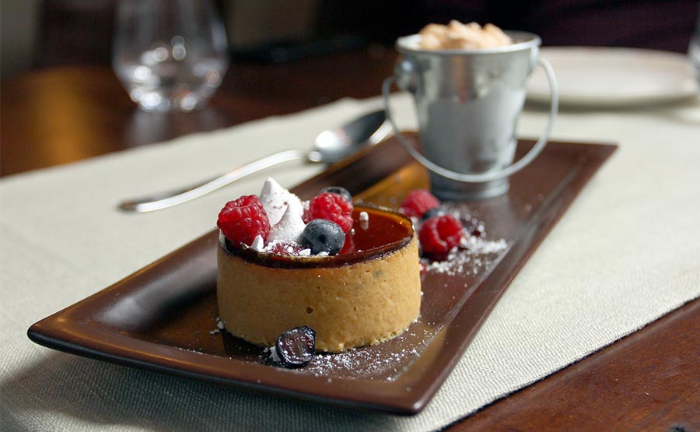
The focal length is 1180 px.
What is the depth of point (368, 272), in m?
0.449
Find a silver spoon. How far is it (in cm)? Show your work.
Pixel: (320, 152)
Endpoints: (121, 208), (387, 126)
Span in pixels = sqrt((387 - 121)**2 + (208 - 126)**2) = 278 px
Actual span ~ 16.7 cm
Distance = focal length * actual span / span in pixels = 1180 * 16.7 / 278 = 70.9 cm
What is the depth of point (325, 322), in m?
0.443
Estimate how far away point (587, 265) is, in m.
0.520
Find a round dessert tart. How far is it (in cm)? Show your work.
Pixel: (326, 287)
Endpoints: (218, 304), (419, 272)
Span in pixels = sqrt((419 - 218)**2 + (304 - 272)**2) = 204 px
Actual span ~ 7.8 cm
Distance = focal length * actual span / span in pixels = 1180 * 7.8 / 204 = 45.1 cm
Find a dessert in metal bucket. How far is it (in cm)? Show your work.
Pixel: (469, 105)
Endpoints: (466, 26), (472, 198)
Span in pixels = sqrt((472 - 466)**2 + (198 - 26)**2) = 172 px
Actual span ~ 9.0 cm
Distance = focal length * actual span / span in pixels = 1180 * 9.0 / 172 = 61.7 cm
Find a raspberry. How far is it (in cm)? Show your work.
Pixel: (243, 220)
Endpoints: (216, 225), (267, 216)
Span in pixels = sqrt((267 - 216)**2 + (225 - 216)**2) = 52 px
Actual span ~ 2.0 cm
Distance = focal length * actual span / span in pixels = 1180 * 2.0 / 52 = 45.4 cm
